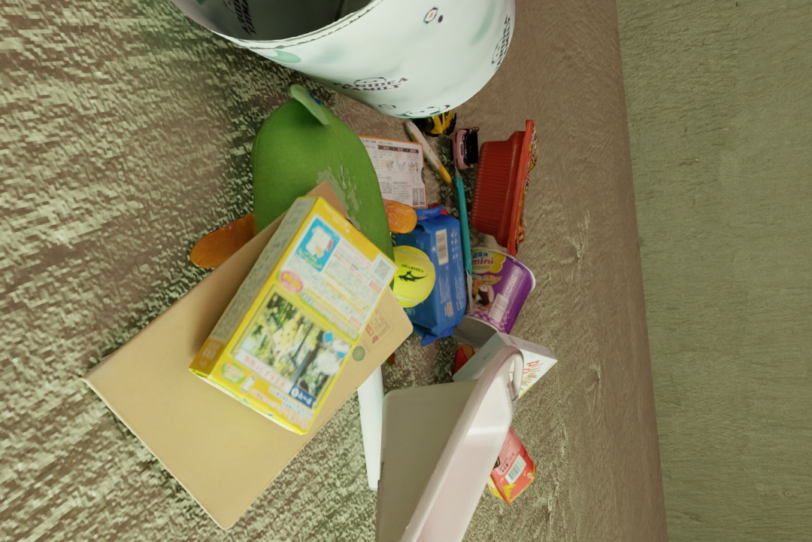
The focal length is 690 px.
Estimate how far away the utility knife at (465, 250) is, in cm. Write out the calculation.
Edges: (458, 170), (472, 313)
Real size across the line of sight ~ 18.1 cm
Size in pixels = sqrt((472 - 458)**2 + (313 - 170)**2) = 144 px
Distance from the camera = focal length * real size / size in pixels = 690 * 18.1 / 144 = 86.7 cm
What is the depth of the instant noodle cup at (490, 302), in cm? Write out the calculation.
Edges: (499, 250), (478, 346)
Real size across the line of sight ~ 12.7 cm
Size in pixels = sqrt((499 - 478)**2 + (346 - 250)**2) = 98 px
Distance from the camera = focal length * real size / size in pixels = 690 * 12.7 / 98 = 89.4 cm
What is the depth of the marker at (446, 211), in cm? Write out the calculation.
Edges: (435, 202), (482, 245)
Real size across the line of sight ~ 8.5 cm
Size in pixels = sqrt((482 - 435)**2 + (245 - 202)**2) = 64 px
Distance from the camera = focal length * real size / size in pixels = 690 * 8.5 / 64 = 91.6 cm
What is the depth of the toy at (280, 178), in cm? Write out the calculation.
Edges: (189, 254), (392, 252)
Real size across the line of sight ~ 16.6 cm
Size in pixels = sqrt((392 - 189)**2 + (254 - 252)**2) = 203 px
Distance from the camera = focal length * real size / size in pixels = 690 * 16.6 / 203 = 56.4 cm
